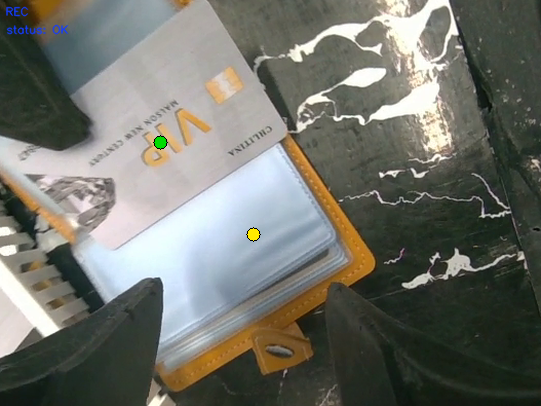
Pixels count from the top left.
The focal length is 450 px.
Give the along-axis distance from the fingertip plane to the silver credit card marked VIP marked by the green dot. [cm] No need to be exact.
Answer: 4
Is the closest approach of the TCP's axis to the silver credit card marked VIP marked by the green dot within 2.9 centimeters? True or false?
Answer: False.
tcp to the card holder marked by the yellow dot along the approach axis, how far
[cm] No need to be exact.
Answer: 3
